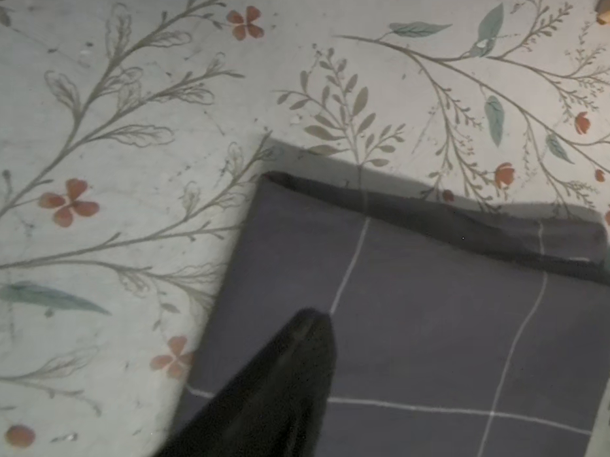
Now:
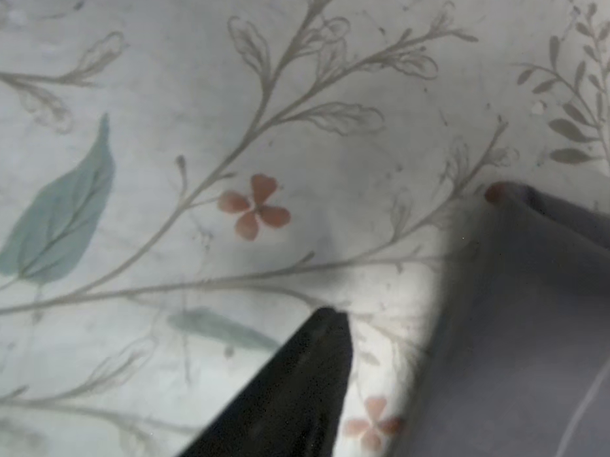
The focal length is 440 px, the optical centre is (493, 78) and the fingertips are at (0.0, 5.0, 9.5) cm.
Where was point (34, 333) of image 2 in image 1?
out of view
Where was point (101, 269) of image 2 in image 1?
out of view
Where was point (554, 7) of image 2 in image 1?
[302, 52]
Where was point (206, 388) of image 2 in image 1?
[29, 343]
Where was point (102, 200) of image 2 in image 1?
out of view
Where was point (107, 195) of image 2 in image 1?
out of view
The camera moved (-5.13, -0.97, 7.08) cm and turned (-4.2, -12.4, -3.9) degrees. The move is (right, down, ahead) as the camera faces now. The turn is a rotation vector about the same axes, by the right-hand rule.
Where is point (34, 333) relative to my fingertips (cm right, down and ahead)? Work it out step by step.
In image 1: out of view, so can't triangulate
Depth by eye ~ 9.2 cm
Right of the camera ~ -9.6 cm
Down from the camera ~ 5.0 cm
Offset = (right, down, depth) - fingertips = (-9.6, 5.0, 9.2) - (0.0, 5.0, 9.5) = (-9.6, 0.0, -0.3) cm
Between the fingers? no
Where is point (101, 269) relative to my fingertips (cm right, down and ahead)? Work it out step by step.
In image 1: out of view, so can't triangulate
Depth by eye ~ 9.4 cm
Right of the camera ~ -8.4 cm
Down from the camera ~ 3.8 cm
Offset = (right, down, depth) - fingertips = (-8.4, 3.8, 9.4) - (0.0, 5.0, 9.5) = (-8.4, -1.2, -0.1) cm
Between the fingers? no
